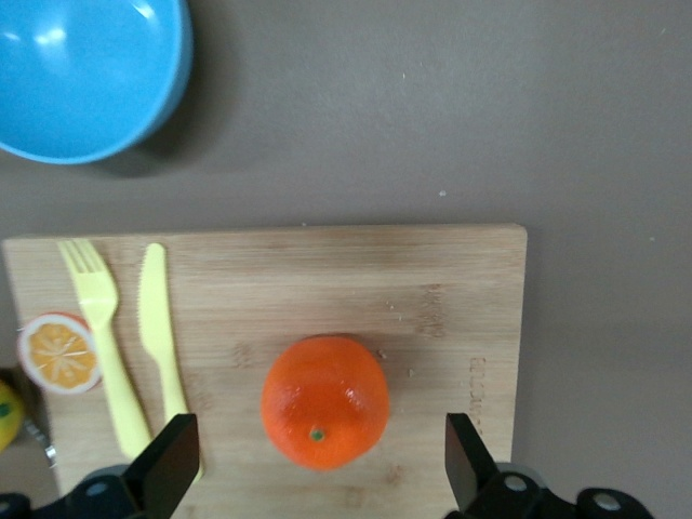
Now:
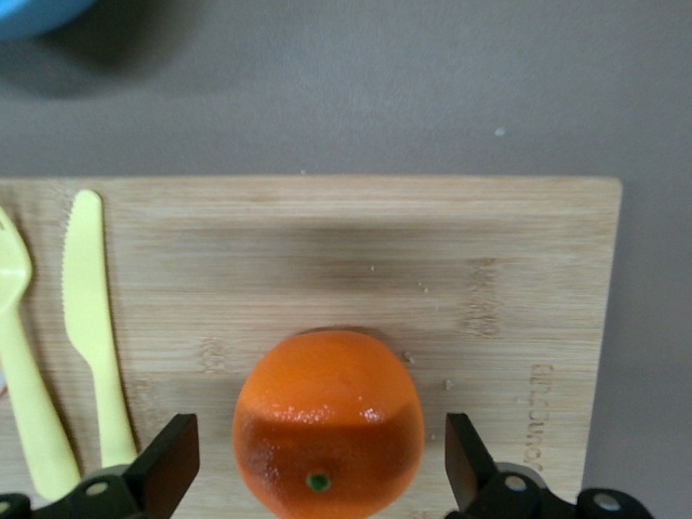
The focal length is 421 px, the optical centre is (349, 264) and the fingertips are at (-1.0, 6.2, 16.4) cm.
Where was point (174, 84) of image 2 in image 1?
[212, 166]
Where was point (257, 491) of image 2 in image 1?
[278, 443]
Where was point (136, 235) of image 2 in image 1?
[189, 272]
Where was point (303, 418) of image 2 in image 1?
[306, 396]
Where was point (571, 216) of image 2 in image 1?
[491, 254]
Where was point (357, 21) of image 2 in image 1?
[339, 120]
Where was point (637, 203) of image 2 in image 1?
[538, 244]
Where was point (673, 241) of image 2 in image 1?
[569, 268]
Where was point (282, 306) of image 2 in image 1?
[292, 319]
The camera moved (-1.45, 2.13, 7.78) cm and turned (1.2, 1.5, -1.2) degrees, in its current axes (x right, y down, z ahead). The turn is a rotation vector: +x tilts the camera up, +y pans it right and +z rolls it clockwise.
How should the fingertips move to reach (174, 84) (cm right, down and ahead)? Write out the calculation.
In image 1: (212, 166)
Lens distortion: small
Without the rotation = (212, 166) rotated by (-1.2, -1.5, 1.2) degrees = (202, 171)
Parallax in y = 171 - 84 = 87 px
Pixels from centre = 171 - 264 = -93 px
Depth = (focal length × move down - pixels from centre × move ahead) / parallax = (421 × 2.13 - (-93) × 7.78) / 87 = (896.73 - (-723.54)) / 87 = 1620.27 / 87 = 18.6 cm
Right of the camera = (x - centre x) × depth / focal length = (174 - 349) × 18.6 / 421 = -7.7 cm
Down from the camera = (y - centre y) × depth / focal length = (84 - 264) × 18.6 / 421 = -8.0 cm
From the fingertips = (right, down, depth) - fingertips = (-7.7, -8.0, 18.6) - (-1.0, 6.2, 16.4) = (-6.7, -14.2, 2.2) cm
Would closing now pinch that exact spot? no
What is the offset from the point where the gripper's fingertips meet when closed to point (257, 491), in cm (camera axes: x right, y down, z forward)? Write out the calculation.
In image 1: (278, 443)
Lens distortion: small
Without the rotation = (278, 443) rotated by (-1.2, -1.5, 1.2) degrees = (262, 453)
Parallax in y = 453 - 491 = -38 px
Pixels from centre = 453 - 264 = 189 px
Depth = (focal length × move down - pixels from centre × move ahead) / parallax = (421 × 2.13 - 189 × 7.78) / (-38) = (896.73 - 1470.42) / (-38) = -573.69 / (-38) = 15.1 cm
Right of the camera = (x - centre x) × depth / focal length = (257 - 349) × 15.1 / 421 = -3.3 cm
Down from the camera = (y - centre y) × depth / focal length = (491 - 264) × 15.1 / 421 = 8.1 cm
From the fingertips = (right, down, depth) - fingertips = (-3.3, 8.1, 15.1) - (-1.0, 6.2, 16.4) = (-2.3, 1.9, -1.3) cm
Would closing now pinch that exact spot? no
